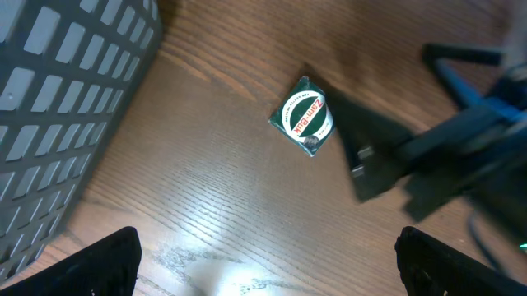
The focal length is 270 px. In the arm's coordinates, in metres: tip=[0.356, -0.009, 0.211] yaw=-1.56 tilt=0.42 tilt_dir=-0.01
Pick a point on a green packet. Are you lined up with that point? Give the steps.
Green packet: pixel (302, 118)
Where the gripper would land: (262, 171)
Error right in the picture ~ 0.043 m
Error up in the picture ~ 0.060 m
Picture right, in the arm's axes = (cos(yaw), sin(yaw)) = (cos(-1.56), sin(-1.56)) = (0.011, -1.000)
Picture up, in the arm's axes = (-sin(yaw), cos(yaw)) = (1.000, 0.011)
Move = error right * picture right + error up * picture up = 0.043 * (0.011, -1.000) + 0.060 * (1.000, 0.011) = (0.060, -0.042) m
New position = tip + move = (0.356, -0.009) + (0.060, -0.042) = (0.416, -0.051) m
Distance to move = sqrt(0.060**2 + (-0.042)**2) = 0.073 m
Lined up (within 0.02 m)? 0.073 >= 0.02, so no
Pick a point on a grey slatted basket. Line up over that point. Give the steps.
Grey slatted basket: pixel (79, 44)
Where the gripper would land: (262, 171)
Error right in the picture ~ -0.123 m
Error up in the picture ~ 0.099 m
Picture right, in the arm's axes = (cos(yaw), sin(yaw)) = (cos(-1.56), sin(-1.56)) = (0.011, -1.000)
Picture up, in the arm's axes = (-sin(yaw), cos(yaw)) = (1.000, 0.011)
Move = error right * picture right + error up * picture up = -0.123 * (0.011, -1.000) + 0.099 * (1.000, 0.011) = (0.098, 0.124) m
New position = tip + move = (0.356, -0.009) + (0.098, 0.124) = (0.454, 0.115) m
Distance to move = sqrt(0.098**2 + 0.124**2) = 0.158 m
Lined up already (within 0.02 m)? 0.158 >= 0.02, so no
